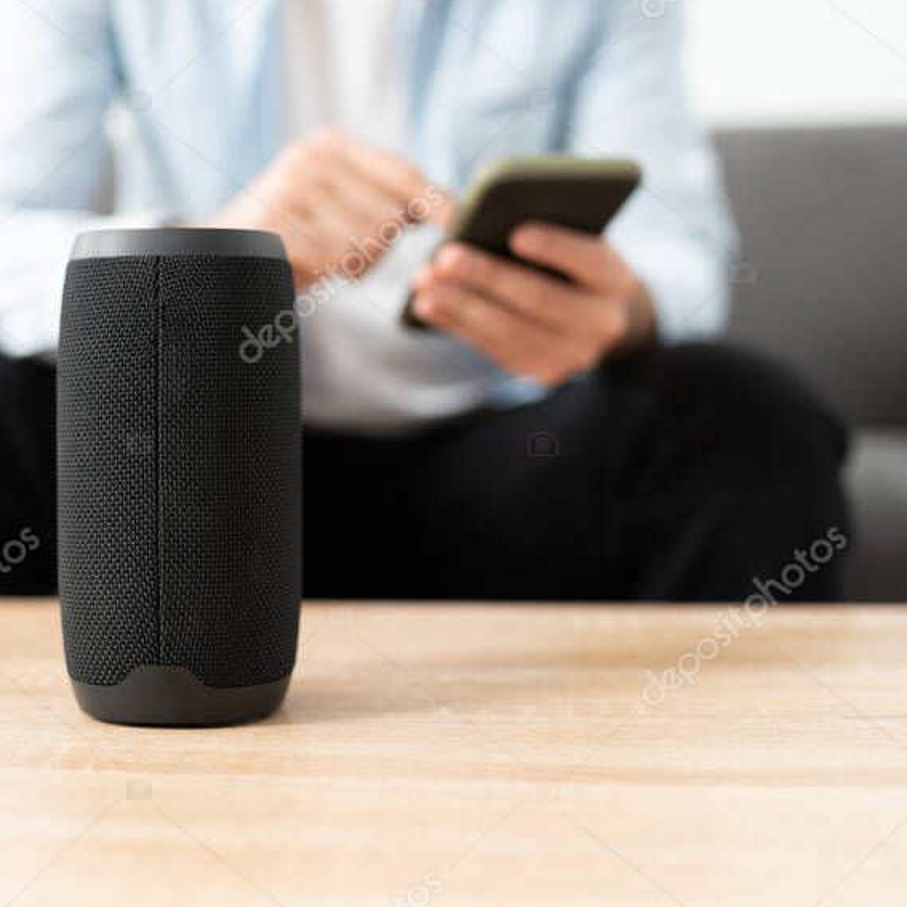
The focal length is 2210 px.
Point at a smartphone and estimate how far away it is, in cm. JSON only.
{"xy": [536, 202], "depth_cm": 114.1}
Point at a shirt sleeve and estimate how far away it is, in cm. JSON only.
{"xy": [21, 131], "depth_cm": 147.7}
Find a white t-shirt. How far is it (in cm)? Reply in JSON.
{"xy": [371, 112], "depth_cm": 155.6}
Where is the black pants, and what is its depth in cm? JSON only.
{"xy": [402, 501], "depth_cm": 141.8}
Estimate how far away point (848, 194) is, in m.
2.011
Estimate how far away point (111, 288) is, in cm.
94.8
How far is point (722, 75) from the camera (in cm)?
224.0
